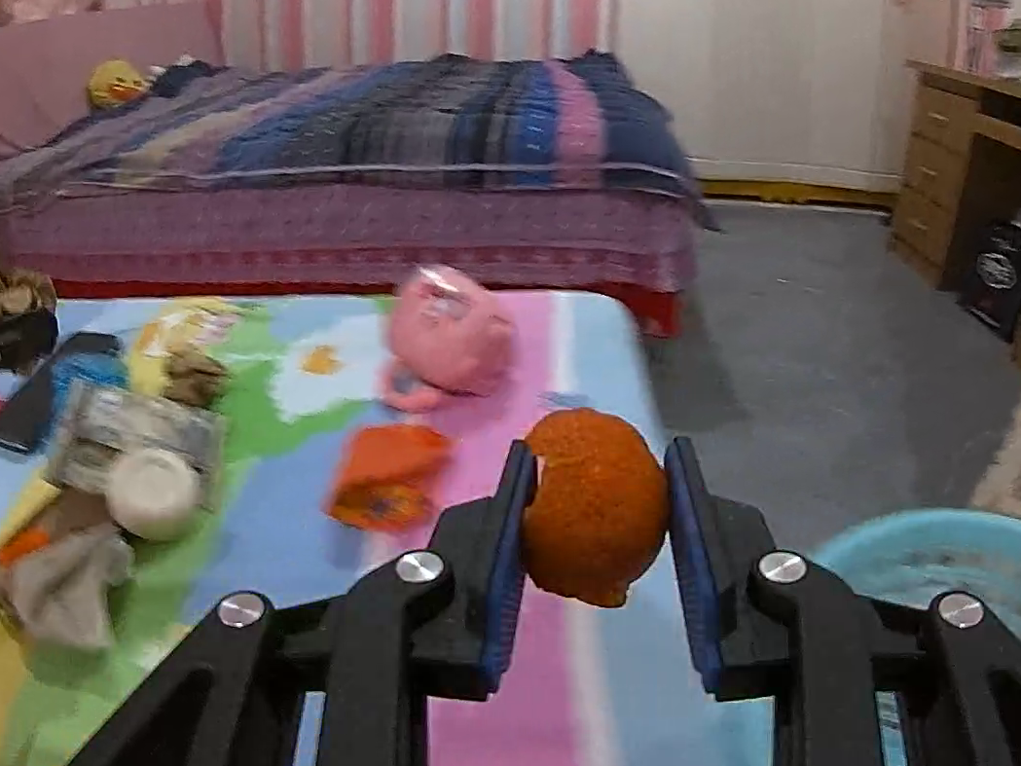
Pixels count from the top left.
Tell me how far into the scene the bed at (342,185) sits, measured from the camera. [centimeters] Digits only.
109.9

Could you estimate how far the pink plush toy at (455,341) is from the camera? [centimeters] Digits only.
38.5

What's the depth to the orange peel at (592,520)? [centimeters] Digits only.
10.7

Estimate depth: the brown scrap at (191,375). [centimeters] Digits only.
35.3

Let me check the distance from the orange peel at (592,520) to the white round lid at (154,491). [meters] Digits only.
0.309

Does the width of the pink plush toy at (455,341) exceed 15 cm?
No.

